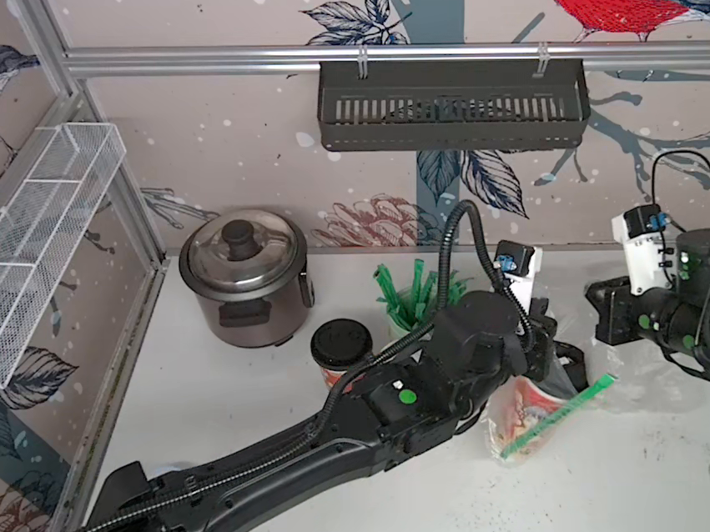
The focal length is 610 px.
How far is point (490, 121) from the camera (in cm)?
107.2
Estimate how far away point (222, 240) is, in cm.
97.5
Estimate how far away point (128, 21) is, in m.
0.927
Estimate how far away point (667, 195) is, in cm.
119.4
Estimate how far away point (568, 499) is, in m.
0.914
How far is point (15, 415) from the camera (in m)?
0.868
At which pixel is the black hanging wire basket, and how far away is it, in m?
(464, 104), 1.081 m
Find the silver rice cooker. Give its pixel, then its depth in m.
(248, 278), 0.938 m
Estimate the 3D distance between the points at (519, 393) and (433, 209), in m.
0.545
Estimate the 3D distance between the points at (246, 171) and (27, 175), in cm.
38.6
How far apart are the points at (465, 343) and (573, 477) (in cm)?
52.0
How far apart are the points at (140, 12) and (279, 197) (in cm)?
38.9
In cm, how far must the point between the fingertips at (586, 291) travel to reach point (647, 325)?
13.0
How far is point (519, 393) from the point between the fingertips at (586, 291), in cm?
15.5
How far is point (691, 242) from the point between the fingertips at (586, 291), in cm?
20.3
